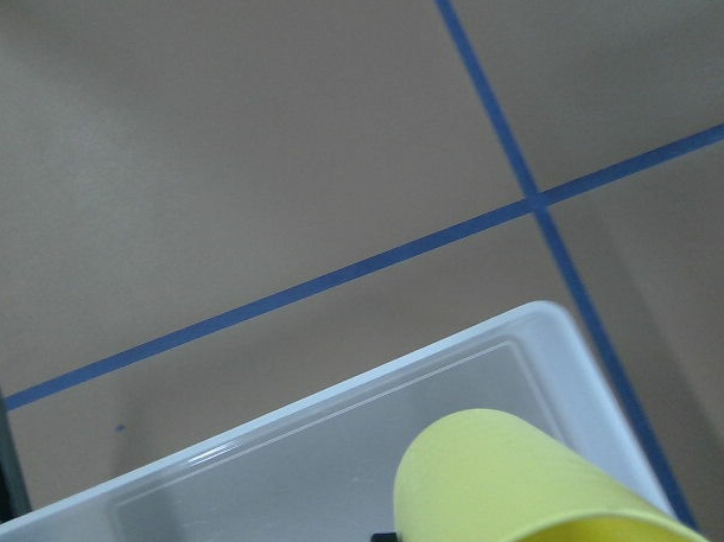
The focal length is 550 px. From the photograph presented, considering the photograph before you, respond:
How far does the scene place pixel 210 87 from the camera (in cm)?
40.3

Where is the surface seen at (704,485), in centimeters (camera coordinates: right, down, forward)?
(20.1, 12.6, 32.2)

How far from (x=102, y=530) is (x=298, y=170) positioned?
10.83 inches

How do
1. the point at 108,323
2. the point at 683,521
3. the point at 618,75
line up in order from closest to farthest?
1. the point at 683,521
2. the point at 618,75
3. the point at 108,323

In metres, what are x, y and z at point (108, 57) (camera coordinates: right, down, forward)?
(-0.192, -0.162, 0.419)

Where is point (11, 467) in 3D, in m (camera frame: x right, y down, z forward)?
(-0.242, 0.136, 0.381)

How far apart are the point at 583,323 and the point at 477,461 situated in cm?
21.9

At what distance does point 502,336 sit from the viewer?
1.143 ft

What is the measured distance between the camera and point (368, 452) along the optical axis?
35.2 cm

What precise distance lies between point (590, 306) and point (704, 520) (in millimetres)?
138

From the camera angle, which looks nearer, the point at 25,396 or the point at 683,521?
the point at 683,521

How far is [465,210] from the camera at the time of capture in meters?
0.365

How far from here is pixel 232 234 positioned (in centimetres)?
38.6

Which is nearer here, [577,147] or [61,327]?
[577,147]

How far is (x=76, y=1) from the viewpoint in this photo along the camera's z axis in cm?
43.0

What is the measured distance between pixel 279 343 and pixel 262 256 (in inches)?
2.38

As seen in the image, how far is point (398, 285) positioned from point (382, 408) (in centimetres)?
8.0

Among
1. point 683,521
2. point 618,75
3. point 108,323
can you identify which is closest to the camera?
point 683,521

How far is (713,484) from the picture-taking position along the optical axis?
0.321 m

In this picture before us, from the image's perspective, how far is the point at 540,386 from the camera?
1.122 ft

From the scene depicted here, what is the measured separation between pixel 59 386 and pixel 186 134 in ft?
0.655

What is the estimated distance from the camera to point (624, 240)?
34.8cm

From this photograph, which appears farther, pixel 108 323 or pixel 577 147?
pixel 108 323
